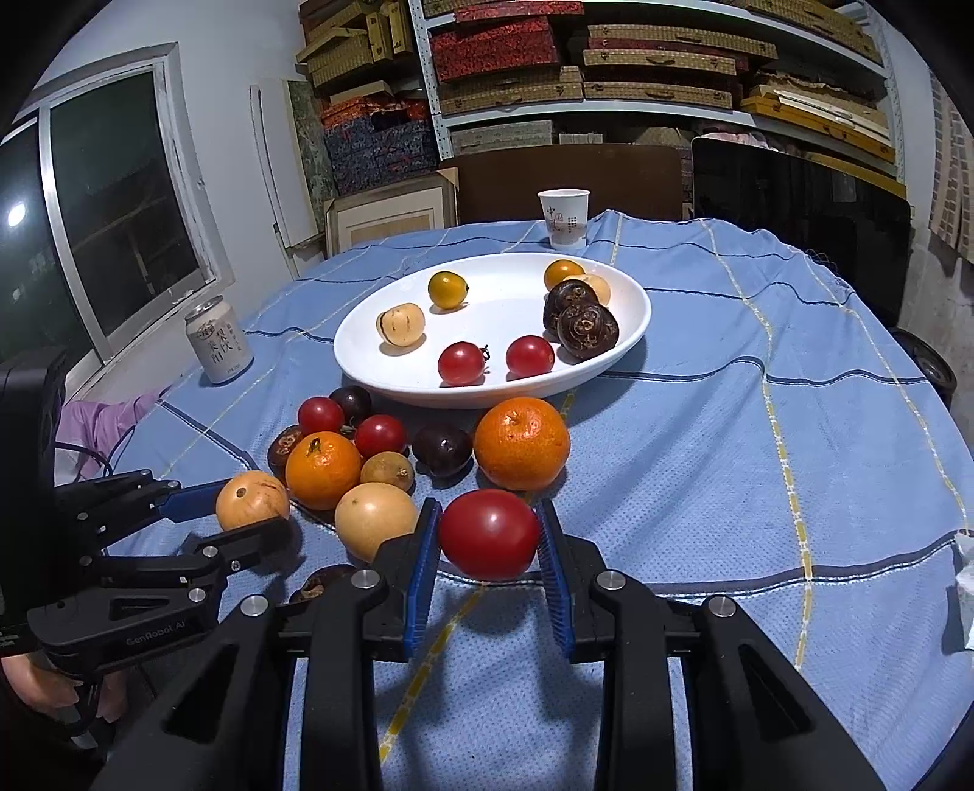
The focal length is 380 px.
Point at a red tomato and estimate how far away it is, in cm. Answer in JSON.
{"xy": [489, 534], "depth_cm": 10.7}
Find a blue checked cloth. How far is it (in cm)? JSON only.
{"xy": [761, 426], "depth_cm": 19.4}
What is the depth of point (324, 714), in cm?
4.1
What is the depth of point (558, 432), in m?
0.176
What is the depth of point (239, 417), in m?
0.293
